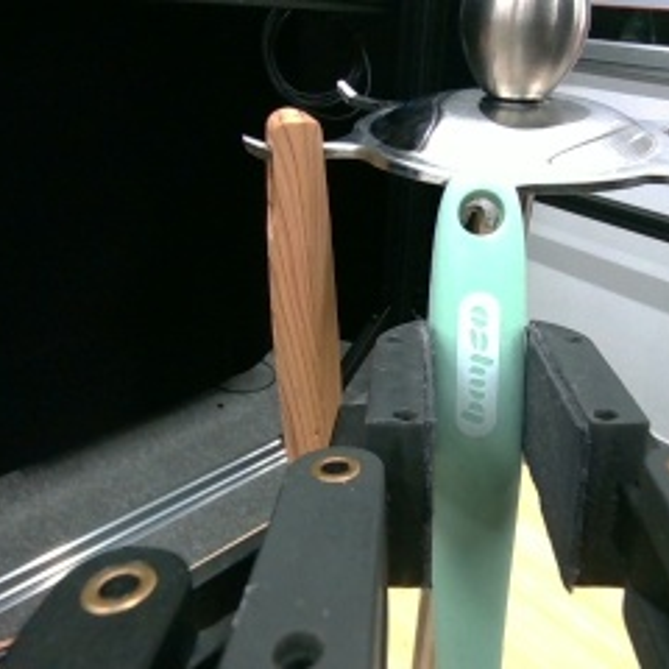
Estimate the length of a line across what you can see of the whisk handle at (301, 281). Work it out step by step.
Actual size ≈ 1.6 cm
Endpoints: (268, 284), (332, 279)
Size in pixels = √((332 - 268)² + (284 - 279)²) = 64 px
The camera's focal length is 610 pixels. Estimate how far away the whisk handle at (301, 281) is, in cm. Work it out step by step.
Depth = focal length × actual size / size in pixels = 610 × 1.6 / 64 = 15.2 cm
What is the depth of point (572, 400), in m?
0.082
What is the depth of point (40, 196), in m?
1.091
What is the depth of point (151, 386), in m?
1.459
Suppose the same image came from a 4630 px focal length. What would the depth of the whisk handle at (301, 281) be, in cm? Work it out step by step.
Depth = focal length × actual size / size in pixels = 4630 × 1.6 / 64 = 115.8 cm
